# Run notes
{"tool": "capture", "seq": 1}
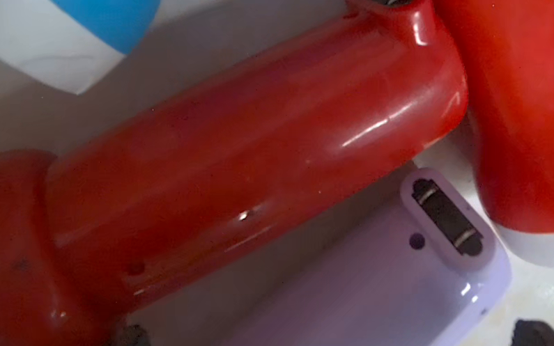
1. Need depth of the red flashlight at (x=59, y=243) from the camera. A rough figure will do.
9 centimeters
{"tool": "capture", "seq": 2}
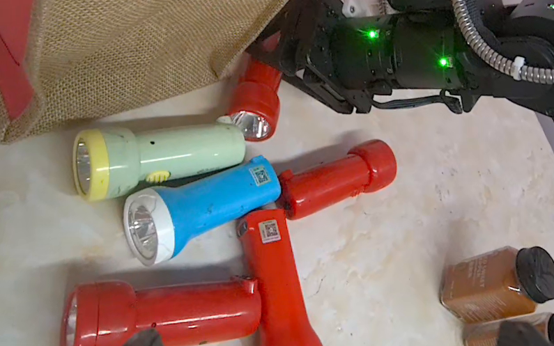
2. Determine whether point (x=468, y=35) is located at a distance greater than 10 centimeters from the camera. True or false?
true
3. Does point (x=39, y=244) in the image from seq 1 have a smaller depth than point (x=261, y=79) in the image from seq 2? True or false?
true
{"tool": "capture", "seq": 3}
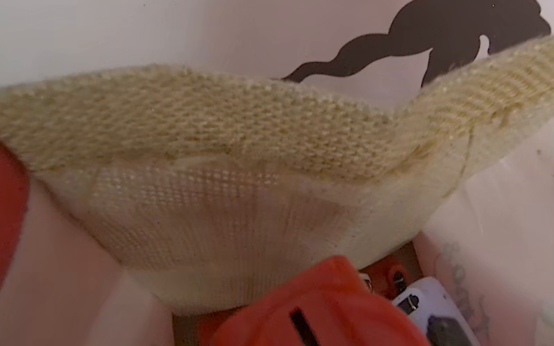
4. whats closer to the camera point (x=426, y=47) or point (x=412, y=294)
point (x=412, y=294)
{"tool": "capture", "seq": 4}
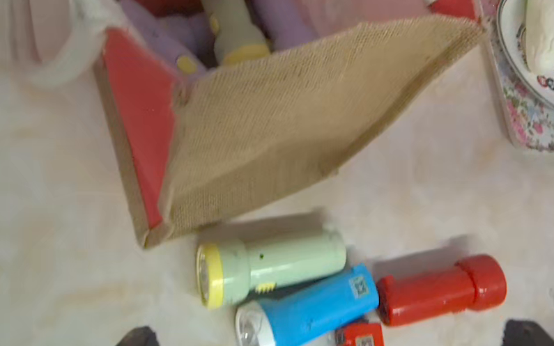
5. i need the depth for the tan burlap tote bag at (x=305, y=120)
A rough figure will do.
28 centimeters
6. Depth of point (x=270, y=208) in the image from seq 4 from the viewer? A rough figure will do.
44 centimeters
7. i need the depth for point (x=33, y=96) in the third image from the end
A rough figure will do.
31 centimeters
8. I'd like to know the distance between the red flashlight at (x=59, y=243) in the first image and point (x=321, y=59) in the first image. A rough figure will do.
6 centimeters
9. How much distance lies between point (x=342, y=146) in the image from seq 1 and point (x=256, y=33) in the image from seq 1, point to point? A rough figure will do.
4 centimeters
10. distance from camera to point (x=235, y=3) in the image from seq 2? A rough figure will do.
33 centimeters
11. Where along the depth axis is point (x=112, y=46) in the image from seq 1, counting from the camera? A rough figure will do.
8 centimeters
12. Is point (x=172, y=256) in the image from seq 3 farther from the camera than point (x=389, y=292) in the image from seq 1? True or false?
true
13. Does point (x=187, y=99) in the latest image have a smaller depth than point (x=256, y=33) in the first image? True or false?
false
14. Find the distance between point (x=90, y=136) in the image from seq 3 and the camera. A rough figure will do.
10 centimeters
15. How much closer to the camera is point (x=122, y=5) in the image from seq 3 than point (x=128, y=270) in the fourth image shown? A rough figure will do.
12 centimeters
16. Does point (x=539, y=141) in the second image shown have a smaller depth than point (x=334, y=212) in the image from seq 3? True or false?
false
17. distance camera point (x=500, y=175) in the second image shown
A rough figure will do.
61 centimeters
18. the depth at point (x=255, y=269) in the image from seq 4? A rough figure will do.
38 centimeters
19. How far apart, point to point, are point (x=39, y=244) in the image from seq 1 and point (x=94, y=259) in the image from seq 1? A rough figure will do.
1 centimeter
